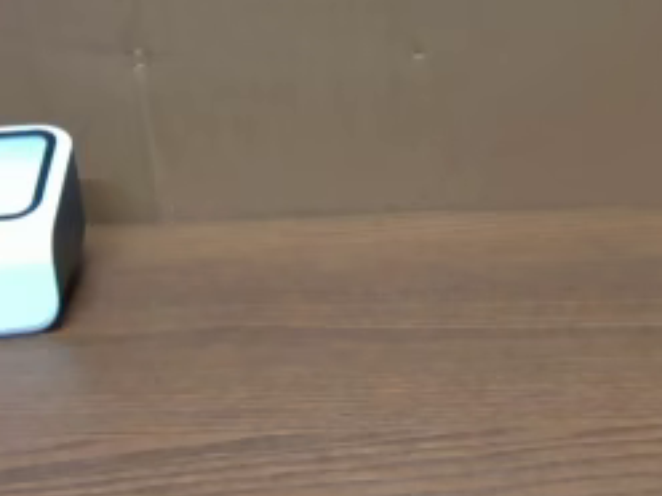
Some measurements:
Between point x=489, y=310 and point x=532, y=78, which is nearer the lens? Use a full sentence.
Point x=532, y=78 and point x=489, y=310 differ in depth, and the closer of them is point x=489, y=310.
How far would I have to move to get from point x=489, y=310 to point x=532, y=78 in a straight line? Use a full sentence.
The distance separating point x=489, y=310 and point x=532, y=78 is roughly 18.6 cm.
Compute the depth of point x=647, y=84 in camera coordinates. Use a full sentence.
The scene depth at point x=647, y=84 is 59.0 cm.
